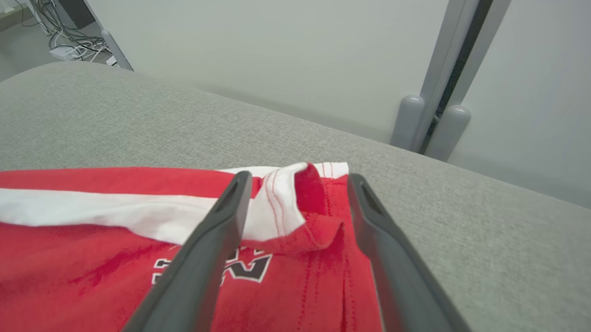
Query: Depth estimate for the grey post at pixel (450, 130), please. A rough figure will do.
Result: 40 centimeters
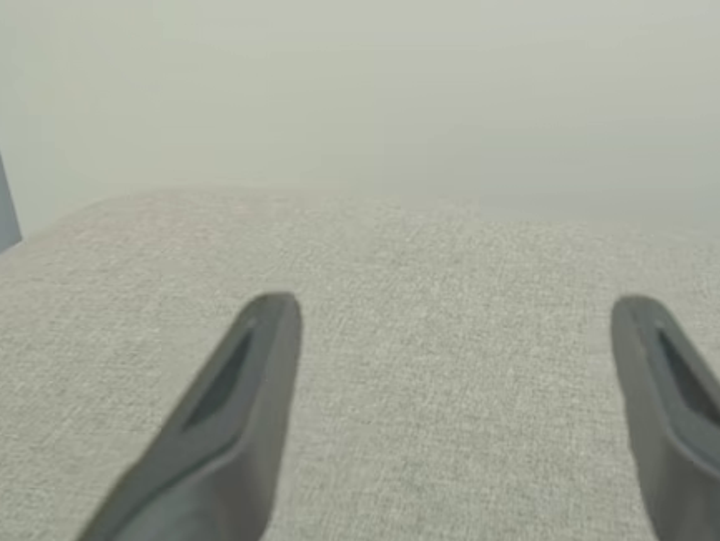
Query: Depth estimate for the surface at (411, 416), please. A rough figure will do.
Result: 30 centimeters
